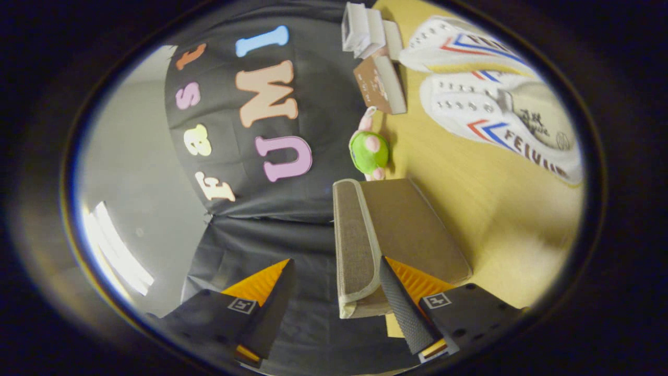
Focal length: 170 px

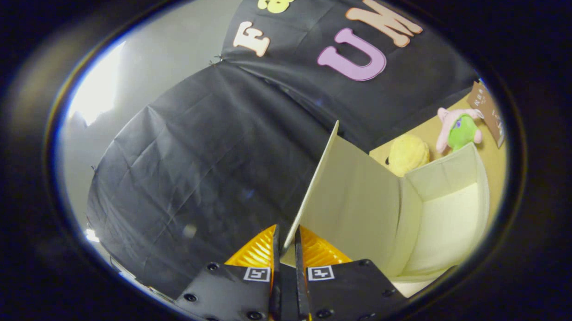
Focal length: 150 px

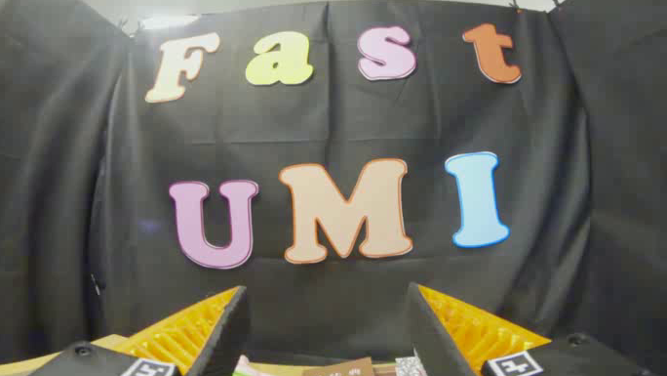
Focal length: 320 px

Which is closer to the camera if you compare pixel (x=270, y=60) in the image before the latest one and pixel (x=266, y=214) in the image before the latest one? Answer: pixel (x=266, y=214) in the image before the latest one
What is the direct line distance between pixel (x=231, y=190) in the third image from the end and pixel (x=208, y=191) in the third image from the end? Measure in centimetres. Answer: about 26.7 centimeters
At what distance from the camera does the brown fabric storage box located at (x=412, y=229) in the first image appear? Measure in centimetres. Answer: about 22.0 centimeters
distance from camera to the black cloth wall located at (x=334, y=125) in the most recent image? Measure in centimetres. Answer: about 97.5 centimeters
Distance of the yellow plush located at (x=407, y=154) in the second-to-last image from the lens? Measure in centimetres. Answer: about 37.7 centimeters
